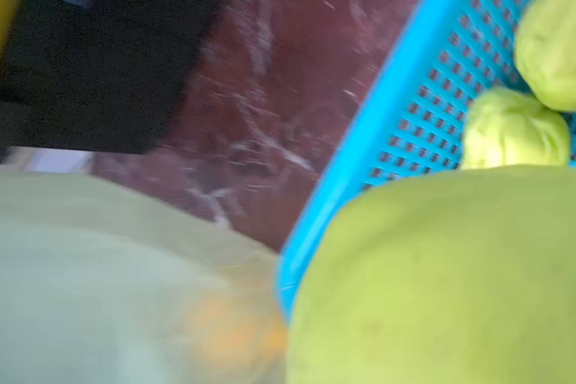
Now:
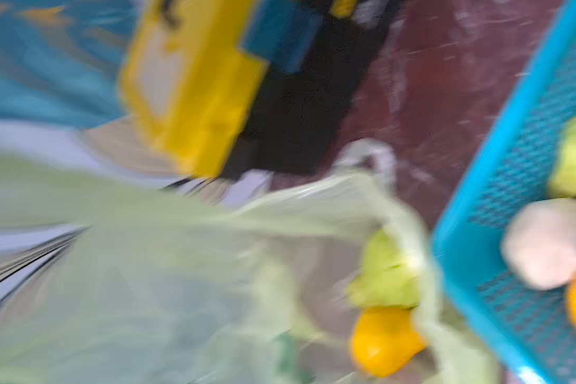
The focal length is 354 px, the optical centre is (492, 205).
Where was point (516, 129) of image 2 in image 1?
[393, 115]
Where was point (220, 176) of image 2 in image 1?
out of view
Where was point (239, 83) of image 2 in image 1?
out of view
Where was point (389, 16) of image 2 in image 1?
out of view
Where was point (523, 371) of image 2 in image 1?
out of view
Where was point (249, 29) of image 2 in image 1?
out of view
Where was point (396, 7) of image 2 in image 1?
out of view
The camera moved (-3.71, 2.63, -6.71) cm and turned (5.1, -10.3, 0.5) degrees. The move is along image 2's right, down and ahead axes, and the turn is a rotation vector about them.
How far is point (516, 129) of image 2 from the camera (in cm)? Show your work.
Same point in image 1: (393, 115)
Lens distortion: small, but non-square pixels can throw off triangulation
Estimated depth ≈ 27.0 cm
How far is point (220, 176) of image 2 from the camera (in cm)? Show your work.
Same point in image 1: out of view, so can't triangulate
Estimated depth ≈ 40.0 cm
